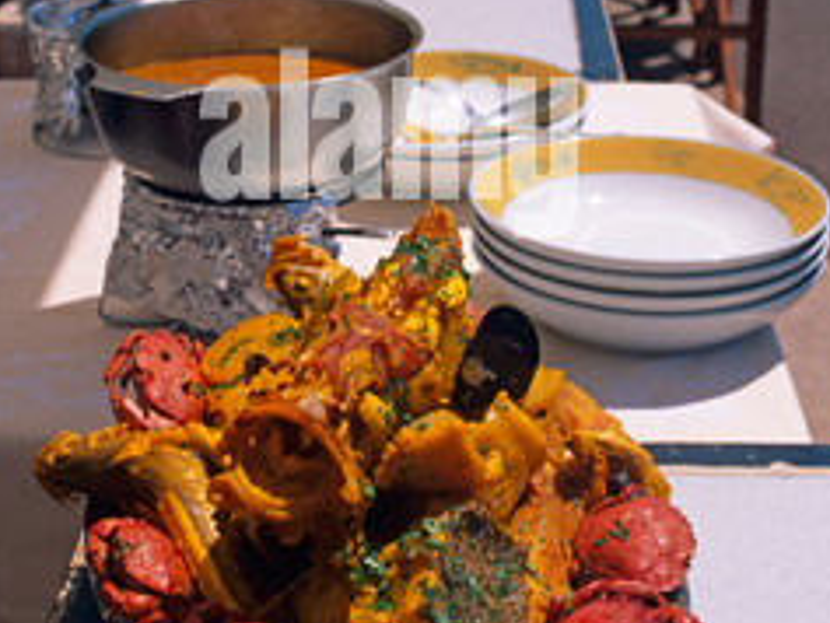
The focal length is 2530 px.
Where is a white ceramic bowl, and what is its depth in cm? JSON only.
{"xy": [649, 204], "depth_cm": 189.2}
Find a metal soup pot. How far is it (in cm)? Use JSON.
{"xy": [253, 110], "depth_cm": 155.0}
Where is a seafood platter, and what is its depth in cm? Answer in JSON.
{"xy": [390, 561], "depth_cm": 121.9}
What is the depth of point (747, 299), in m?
1.669
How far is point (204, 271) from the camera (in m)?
1.654
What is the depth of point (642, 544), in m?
1.286
